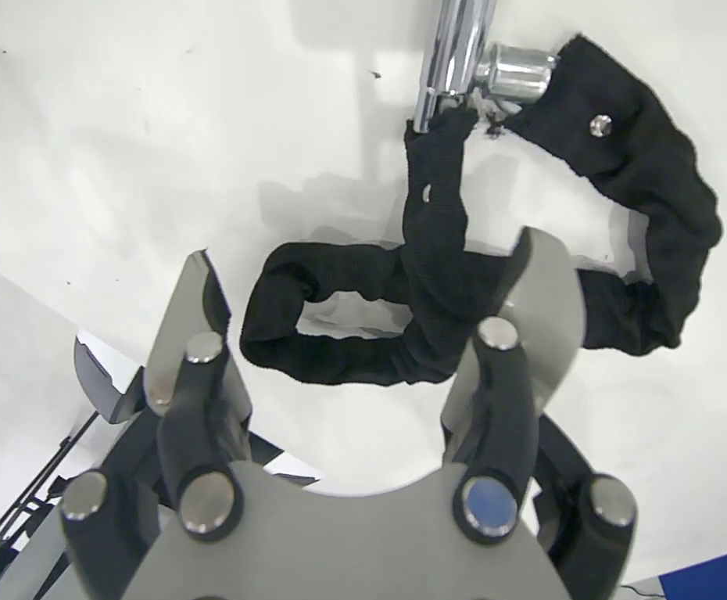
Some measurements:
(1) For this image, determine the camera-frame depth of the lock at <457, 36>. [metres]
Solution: 0.102 m
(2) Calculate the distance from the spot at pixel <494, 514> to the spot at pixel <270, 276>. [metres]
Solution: 0.127 m
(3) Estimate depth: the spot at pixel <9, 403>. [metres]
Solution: 1.890 m
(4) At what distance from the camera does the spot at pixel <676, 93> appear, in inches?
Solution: 4.5 in
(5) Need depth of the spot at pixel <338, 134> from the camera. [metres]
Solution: 0.141 m
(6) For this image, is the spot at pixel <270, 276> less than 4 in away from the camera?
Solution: No
